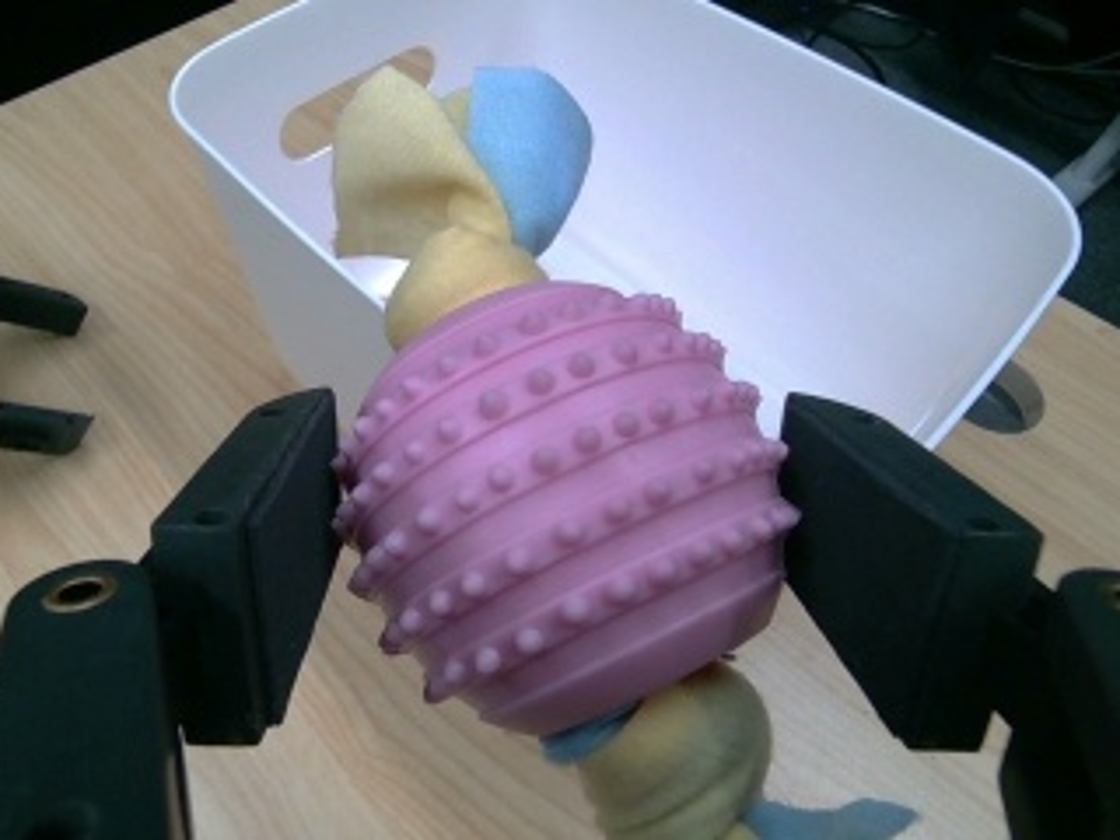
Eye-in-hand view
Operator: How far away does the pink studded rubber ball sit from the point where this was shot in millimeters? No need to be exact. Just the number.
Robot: 77
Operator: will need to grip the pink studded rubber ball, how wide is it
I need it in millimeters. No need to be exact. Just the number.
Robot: 53
